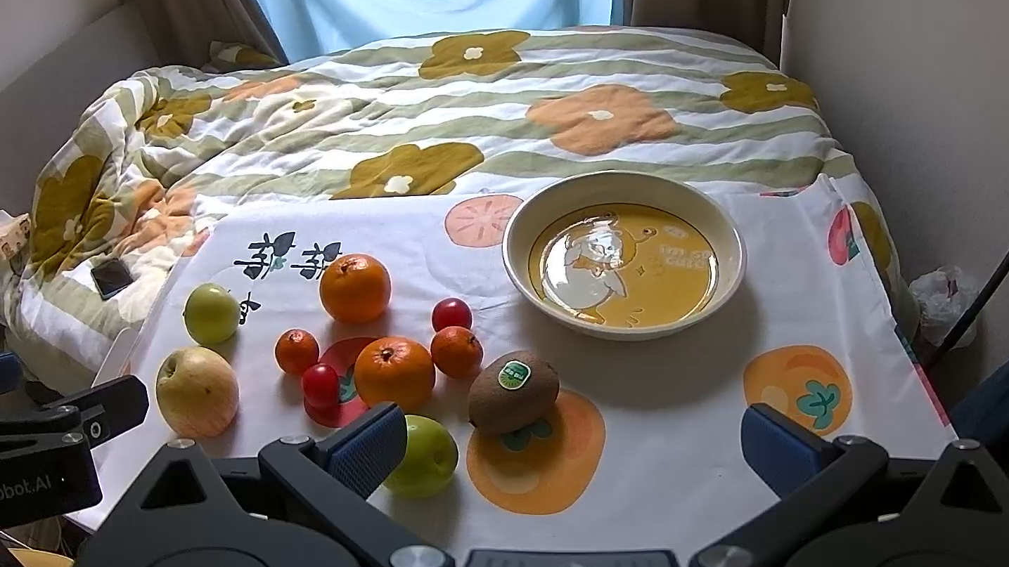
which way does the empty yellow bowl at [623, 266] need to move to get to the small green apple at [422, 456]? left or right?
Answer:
left
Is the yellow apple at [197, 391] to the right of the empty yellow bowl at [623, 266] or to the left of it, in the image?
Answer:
left
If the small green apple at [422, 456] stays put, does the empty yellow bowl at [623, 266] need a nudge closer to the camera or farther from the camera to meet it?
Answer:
closer
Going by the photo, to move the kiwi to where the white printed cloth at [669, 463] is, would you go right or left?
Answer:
right
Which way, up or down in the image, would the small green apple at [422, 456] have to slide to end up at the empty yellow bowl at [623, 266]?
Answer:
up
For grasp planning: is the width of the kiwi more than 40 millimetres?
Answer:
yes
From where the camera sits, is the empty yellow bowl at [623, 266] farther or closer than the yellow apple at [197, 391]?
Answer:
farther
